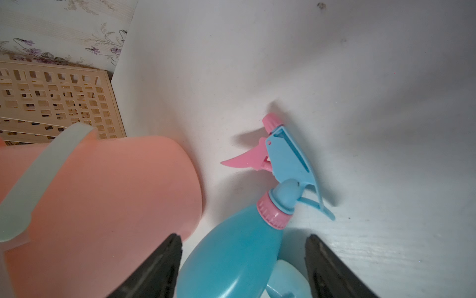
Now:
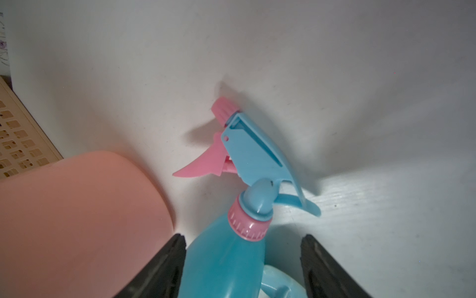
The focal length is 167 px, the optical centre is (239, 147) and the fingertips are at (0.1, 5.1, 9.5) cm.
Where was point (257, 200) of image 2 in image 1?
[284, 195]
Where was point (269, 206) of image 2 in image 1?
[293, 204]
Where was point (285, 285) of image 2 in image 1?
[291, 291]
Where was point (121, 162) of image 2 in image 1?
[176, 149]
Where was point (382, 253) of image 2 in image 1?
[388, 273]
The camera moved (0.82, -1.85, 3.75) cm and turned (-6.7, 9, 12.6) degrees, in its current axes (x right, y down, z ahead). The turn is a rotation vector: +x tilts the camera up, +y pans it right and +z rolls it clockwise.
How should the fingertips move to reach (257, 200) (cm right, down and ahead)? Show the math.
Same point in image 1: (284, 195)
Lens distortion: small
Corrected for the turn = (284, 195) rotated by (6.7, -9, -12.6) degrees = (263, 166)
Shift in y = 166 - 200 = -34 px
Pixels from centre = 166 - 147 = 19 px
Depth = (focal length × move down - pixels from centre × move ahead) / shift = (167 × (-1.85) - 19 × 3.75) / (-34) = (-308.95 - 71.25) / (-34) = -380.2 / (-34) = 11.2 cm
Right of the camera ≈ 1.2 cm
Down from the camera ≈ 3.3 cm
From the fingertips = (right, down, depth) - fingertips = (1.2, 3.3, 11.2) - (0.1, 5.1, 9.5) = (1.1, -1.8, 1.7) cm
Between the fingers? no
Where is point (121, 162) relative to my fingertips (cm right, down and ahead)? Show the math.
Same point in image 1: (176, 149)
Lens distortion: small
Corrected for the turn = (176, 149) rotated by (6.7, -9, -12.6) degrees = (144, 147)
Shift in x = 144 - 121 = 23 px
Pixels from centre = 144 - 239 = -95 px
Depth = (focal length × move right - pixels from centre × move ahead) / shift = (167 × 0.82 - (-95) × 3.75) / 23 = (136.94 - (-356.25)) / 23 = 493.19 / 23 = 21.4 cm
Right of the camera = (x - centre x) × depth / focal length = (121 - 239) × 21.4 / 167 = -15.1 cm
Down from the camera = (y - centre y) × depth / focal length = (162 - 147) × 21.4 / 167 = 1.9 cm
From the fingertips = (right, down, depth) - fingertips = (-15.1, 1.9, 21.4) - (0.1, 5.1, 9.5) = (-15.2, -3.2, 11.9) cm
Between the fingers? no
